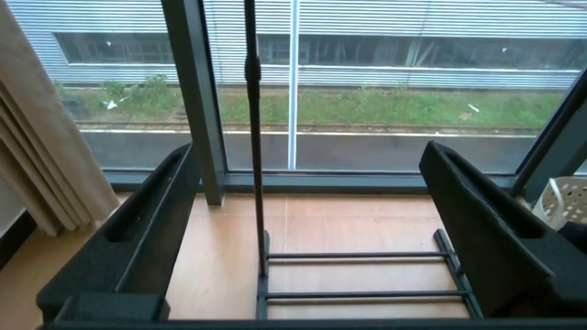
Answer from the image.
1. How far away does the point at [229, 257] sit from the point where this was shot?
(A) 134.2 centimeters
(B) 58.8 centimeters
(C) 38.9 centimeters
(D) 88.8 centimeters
(A) 134.2 centimeters
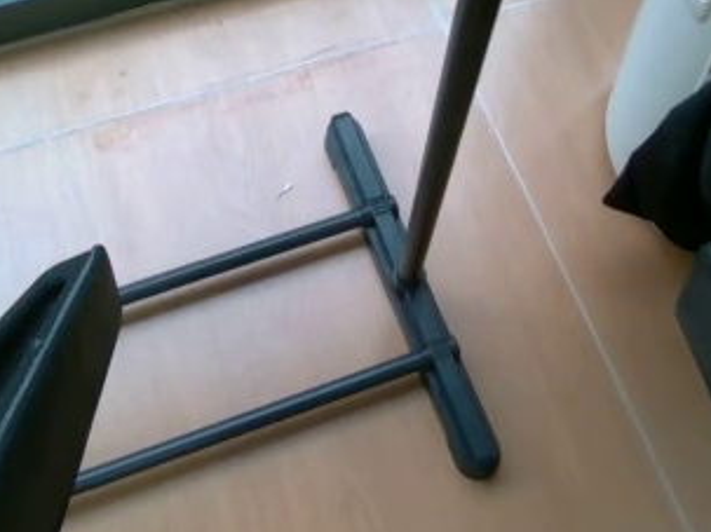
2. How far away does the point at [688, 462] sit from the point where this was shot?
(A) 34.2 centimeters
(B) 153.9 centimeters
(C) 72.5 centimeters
(C) 72.5 centimeters
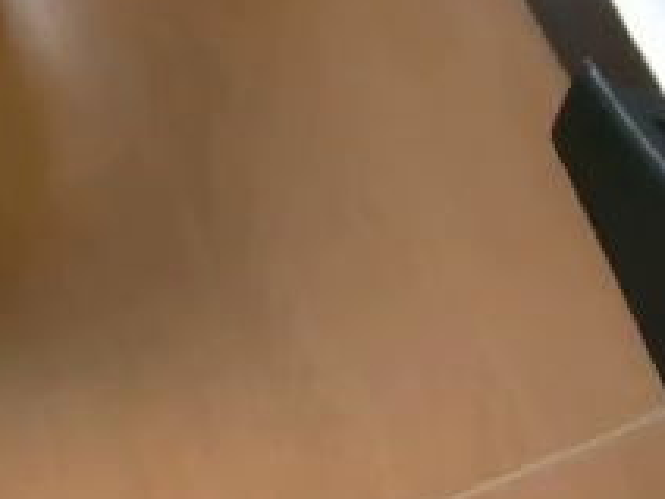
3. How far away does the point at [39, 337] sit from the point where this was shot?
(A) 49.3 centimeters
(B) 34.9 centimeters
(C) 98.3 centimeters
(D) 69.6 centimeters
(D) 69.6 centimeters
